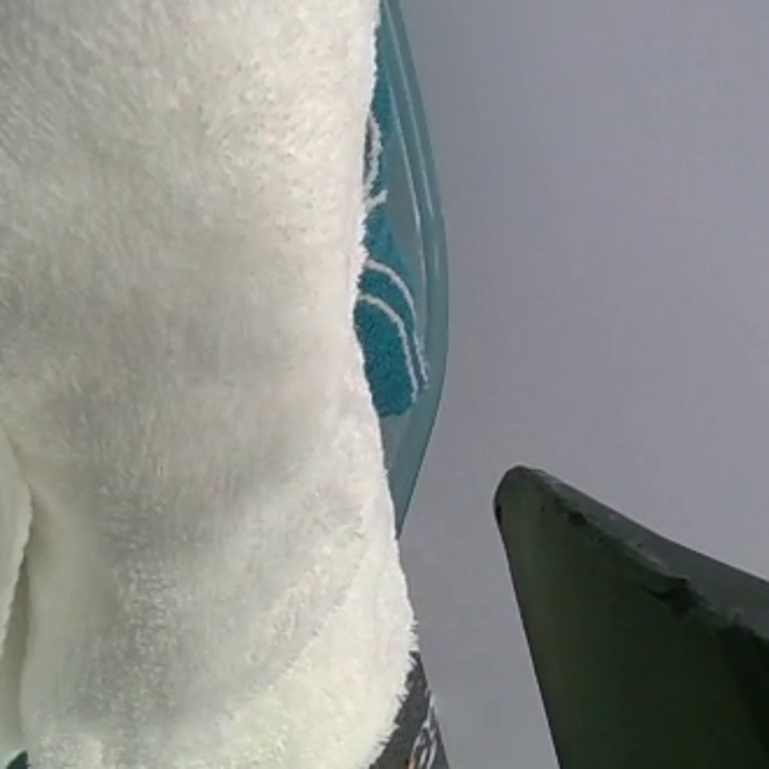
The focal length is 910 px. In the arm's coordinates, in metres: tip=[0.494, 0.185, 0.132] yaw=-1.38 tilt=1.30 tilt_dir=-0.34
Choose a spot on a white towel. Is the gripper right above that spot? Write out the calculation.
White towel: at (156, 340)
Going straight down, the gripper lands at: (196, 489)
Offset right in the image ≈ -0.013 m
Offset up in the image ≈ 0.024 m
Image right, in the arm's axes = (cos(yaw), sin(yaw)) = (cos(-1.38), sin(-1.38)) = (0.190, -0.982)
Image up, in the arm's axes = (-sin(yaw), cos(yaw)) = (0.982, 0.190)
Move = offset right · image right + offset up · image up = -0.013 · (0.190, -0.982) + 0.024 · (0.982, 0.190) = (0.021, 0.017) m
New position = tip + move = (0.494, 0.185) + (0.021, 0.017) = (0.515, 0.202) m
Length of the move = √(0.021² + 0.017²) = 0.027 m
Lined up (within 0.02 m)? 0.027 ≥ 0.02, so no
